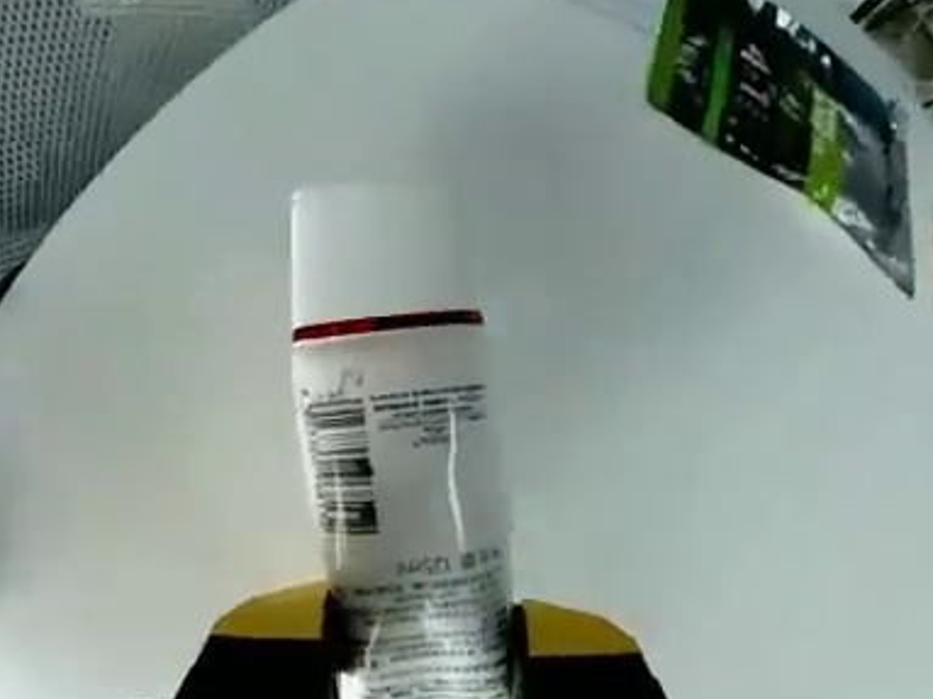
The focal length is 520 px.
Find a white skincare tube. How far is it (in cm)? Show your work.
Location: (395, 483)
Opposite edges: (317, 526), (504, 505)
Apparent span = sqrt((504 - 317)^2 + (526 - 505)^2) = 188 px
True span ≈ 4.0 cm
Depth = focal length * true span / apparent span = 520 * 4.0 / 188 = 11.1 cm
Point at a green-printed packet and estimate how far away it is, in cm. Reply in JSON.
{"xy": [775, 113], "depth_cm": 15.5}
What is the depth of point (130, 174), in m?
0.141
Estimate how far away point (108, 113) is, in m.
0.144
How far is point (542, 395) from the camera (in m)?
0.143
